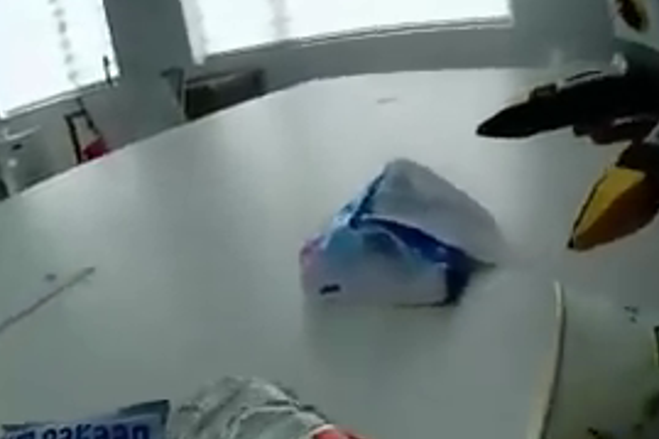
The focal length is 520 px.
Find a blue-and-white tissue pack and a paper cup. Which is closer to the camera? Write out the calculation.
Blue-and-white tissue pack: at (410, 239), depth ~ 33.8 cm
Paper cup: at (650, 386), depth ~ 14.4 cm
Comparison: 14.4 < 33.8
Closer to the camera: paper cup
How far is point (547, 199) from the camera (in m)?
0.459
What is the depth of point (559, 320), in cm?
16.1
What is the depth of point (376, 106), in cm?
110.0
